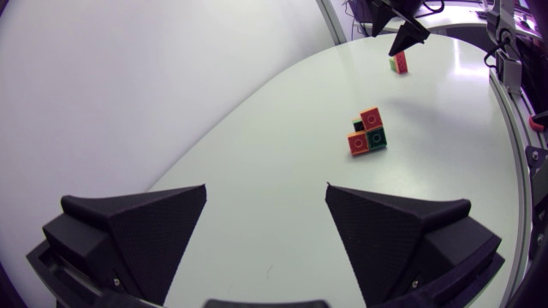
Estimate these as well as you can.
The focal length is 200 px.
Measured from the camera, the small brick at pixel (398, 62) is 40.1 cm away.
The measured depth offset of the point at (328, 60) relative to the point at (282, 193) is 43.6 cm.
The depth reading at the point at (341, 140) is 34.6 cm.
